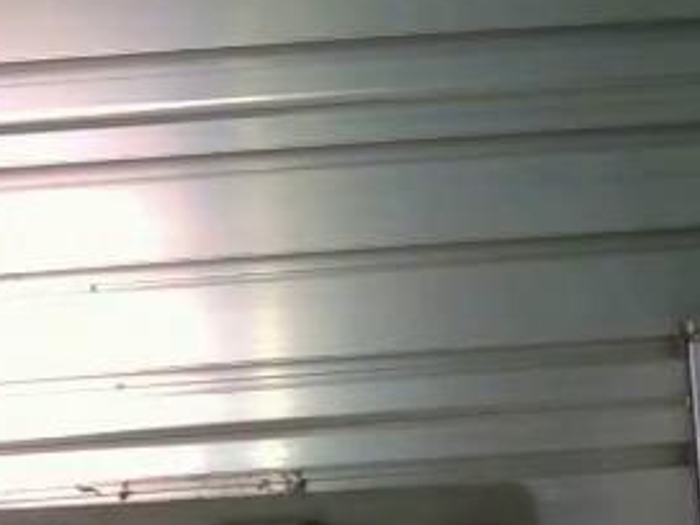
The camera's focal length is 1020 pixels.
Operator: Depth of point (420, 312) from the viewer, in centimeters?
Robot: 37.7 centimeters
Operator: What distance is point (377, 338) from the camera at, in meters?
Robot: 0.377 meters
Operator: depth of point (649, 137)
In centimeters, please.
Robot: 38.1 centimeters
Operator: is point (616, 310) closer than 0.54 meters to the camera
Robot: Yes
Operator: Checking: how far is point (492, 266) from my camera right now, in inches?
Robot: 14.9 inches
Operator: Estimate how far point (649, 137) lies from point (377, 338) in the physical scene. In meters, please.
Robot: 0.127 meters
